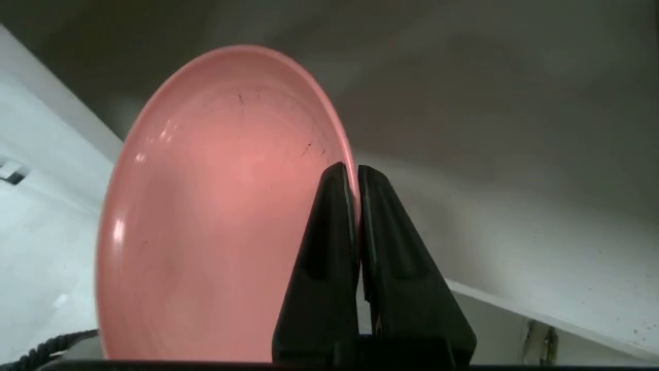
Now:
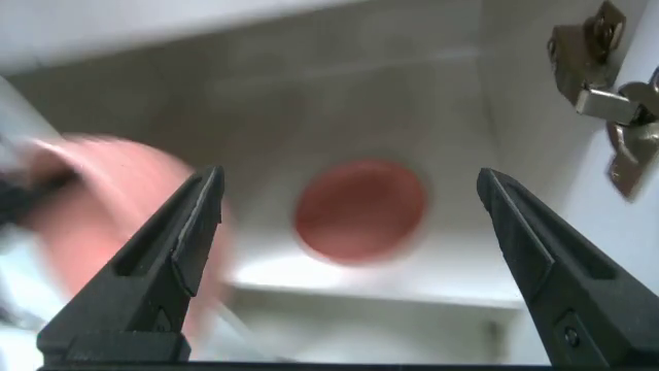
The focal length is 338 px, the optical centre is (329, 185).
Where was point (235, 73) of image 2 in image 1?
out of view
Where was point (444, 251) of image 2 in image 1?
[543, 222]
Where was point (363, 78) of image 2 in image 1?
out of view
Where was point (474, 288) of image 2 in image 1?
[588, 298]
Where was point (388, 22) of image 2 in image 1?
out of view
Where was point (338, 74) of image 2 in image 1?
out of view
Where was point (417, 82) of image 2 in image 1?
out of view
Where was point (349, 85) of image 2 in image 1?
out of view
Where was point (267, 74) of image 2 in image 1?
out of view
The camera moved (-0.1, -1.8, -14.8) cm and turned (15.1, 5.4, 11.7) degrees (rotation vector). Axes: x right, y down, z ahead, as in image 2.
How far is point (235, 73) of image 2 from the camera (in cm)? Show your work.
Same point in image 1: out of view, so can't triangulate
Estimated depth ≈ 73.7 cm
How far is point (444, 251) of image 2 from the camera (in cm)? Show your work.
Same point in image 1: (543, 222)
Lens distortion: small
With the camera's turn undone = (543, 222) rotated by (-15.1, -5.4, -11.7) degrees = (521, 270)
Shift in x = 521 - 444 = 77 px
Pixels from centre = 521 - 329 = 192 px
Depth = (focal length · move right - pixels from centre · move ahead) / shift = (338 · (-0.1) - 192 · (-14.8)) / 77 = (-33.8 - (-2841.6)) / 77 = 2807.8 / 77 = 36.5 cm
